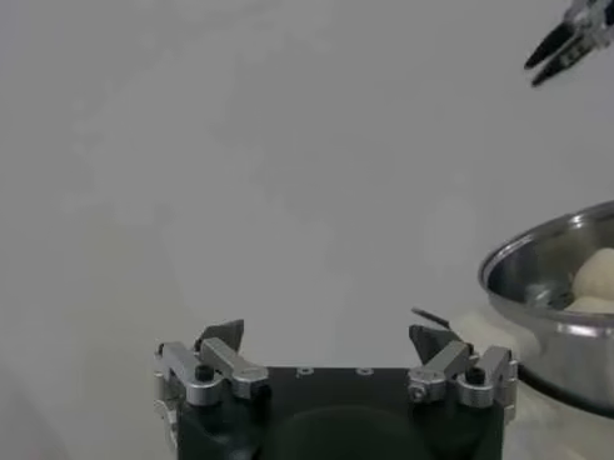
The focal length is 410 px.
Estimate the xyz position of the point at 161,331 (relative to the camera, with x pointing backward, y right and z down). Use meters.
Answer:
(-0.625, -0.222, 0.155)

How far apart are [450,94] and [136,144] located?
1.570ft

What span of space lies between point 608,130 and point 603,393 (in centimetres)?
57.9

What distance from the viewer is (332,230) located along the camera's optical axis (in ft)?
2.092

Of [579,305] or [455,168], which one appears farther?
[455,168]

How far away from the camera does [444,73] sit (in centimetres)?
63.2

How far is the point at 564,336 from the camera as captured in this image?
0.275 metres

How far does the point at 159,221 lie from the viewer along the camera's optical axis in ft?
1.987

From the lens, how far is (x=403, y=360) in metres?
0.679

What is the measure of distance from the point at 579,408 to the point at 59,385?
0.666m

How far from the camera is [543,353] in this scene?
0.298 metres

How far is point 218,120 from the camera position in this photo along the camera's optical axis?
600 millimetres

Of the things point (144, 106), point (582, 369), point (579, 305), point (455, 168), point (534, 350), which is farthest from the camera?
point (455, 168)

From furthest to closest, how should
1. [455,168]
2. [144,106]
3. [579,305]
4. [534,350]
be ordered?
1. [455,168]
2. [144,106]
3. [579,305]
4. [534,350]

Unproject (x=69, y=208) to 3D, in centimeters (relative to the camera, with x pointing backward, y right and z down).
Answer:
(-59.0, -34.4, -3.1)

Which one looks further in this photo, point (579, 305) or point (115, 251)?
point (115, 251)

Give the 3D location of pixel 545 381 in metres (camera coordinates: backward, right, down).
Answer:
(-0.310, 0.182, 0.115)

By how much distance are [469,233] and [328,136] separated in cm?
27.8

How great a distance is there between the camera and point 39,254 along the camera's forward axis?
59.2cm

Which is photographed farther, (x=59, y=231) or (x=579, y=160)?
(x=579, y=160)

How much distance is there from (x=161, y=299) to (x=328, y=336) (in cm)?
26.4

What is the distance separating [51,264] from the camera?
59.5 centimetres

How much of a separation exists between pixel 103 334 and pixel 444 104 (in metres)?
0.629
